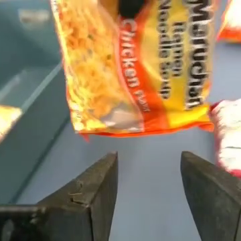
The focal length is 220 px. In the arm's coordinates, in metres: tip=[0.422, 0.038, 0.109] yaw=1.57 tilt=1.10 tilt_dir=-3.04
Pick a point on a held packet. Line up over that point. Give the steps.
Held packet: at (135, 60)
Where the gripper would land: (165, 225)
Offset right in the picture: about -0.004 m
Offset up in the picture: about 0.066 m
Picture right, in the arm's axes = (cos(yaw), sin(yaw)) = (cos(1.57), sin(1.57)) = (0.001, 1.000)
Picture up, in the arm's axes = (-sin(yaw), cos(yaw)) = (-1.000, 0.001)
Move = offset right * picture right + offset up * picture up = -0.004 * (0.001, 1.000) + 0.066 * (-1.000, 0.001) = (-0.066, -0.004) m
Goal = tip + move = (0.422, 0.038) + (-0.066, -0.004) = (0.356, 0.034) m
Distance to move = sqrt((-0.066)^2 + (-0.004)^2) = 0.066 m
Already lined up (within 0.02 m)? 0.066 >= 0.02, so no
